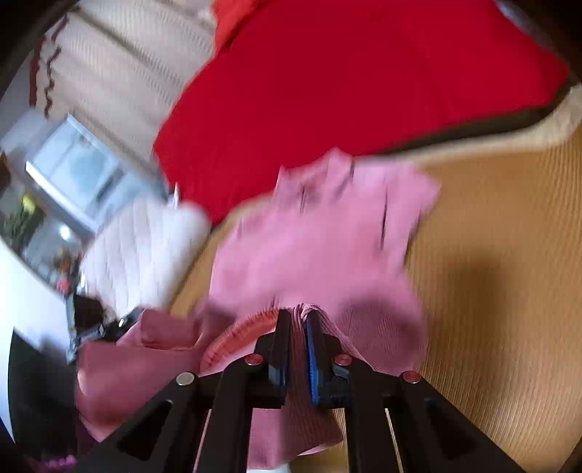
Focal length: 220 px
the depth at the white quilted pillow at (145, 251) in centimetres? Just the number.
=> 73.9
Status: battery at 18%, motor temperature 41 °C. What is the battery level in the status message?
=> 18%
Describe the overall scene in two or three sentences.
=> A pink cloth item lies on a mustard-coloured surface, with a large red fabric behind it. A white quilted item is on the left, near some cluttered background objects. The dark gripper, with red and blue wires, reaches in from the bottom of the view.
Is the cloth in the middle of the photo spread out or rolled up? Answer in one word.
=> Spread
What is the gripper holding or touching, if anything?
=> The gripper appears to be touching bunched-up pink fabric.
